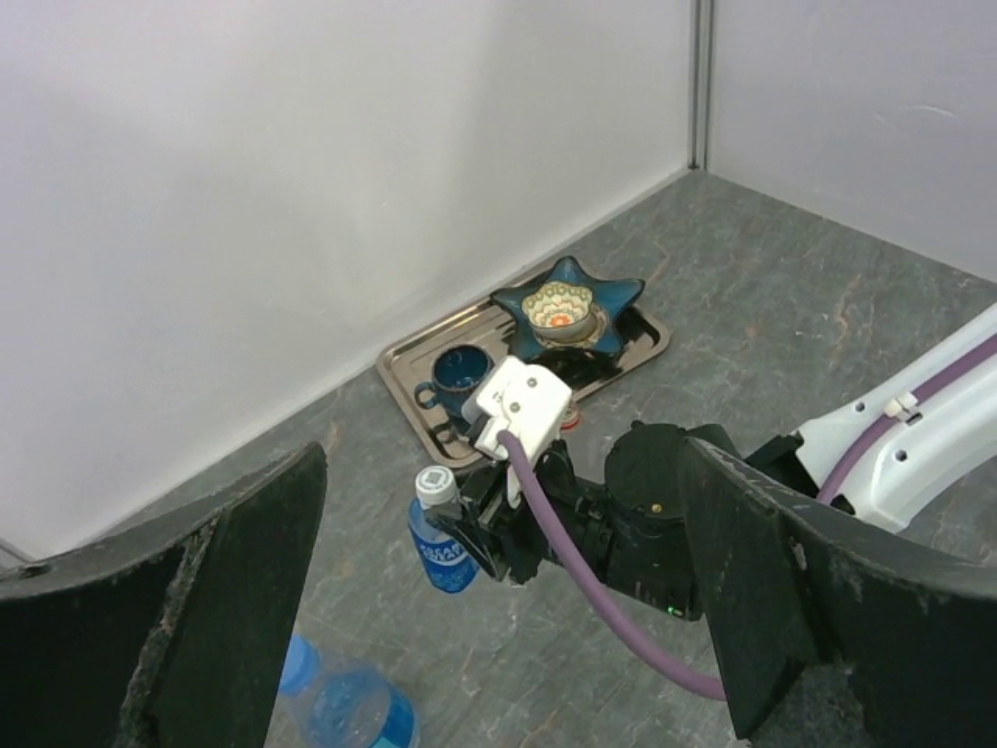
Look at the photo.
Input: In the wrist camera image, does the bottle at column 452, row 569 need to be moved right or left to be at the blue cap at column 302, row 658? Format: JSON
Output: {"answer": "left"}
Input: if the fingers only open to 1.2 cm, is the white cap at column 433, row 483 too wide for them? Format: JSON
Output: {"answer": true}
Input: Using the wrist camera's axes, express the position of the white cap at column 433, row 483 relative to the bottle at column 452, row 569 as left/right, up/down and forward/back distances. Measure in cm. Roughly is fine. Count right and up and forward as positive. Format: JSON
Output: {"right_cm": -1, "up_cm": 7, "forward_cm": -3}
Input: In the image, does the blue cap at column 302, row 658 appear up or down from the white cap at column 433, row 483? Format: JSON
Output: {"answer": "down"}
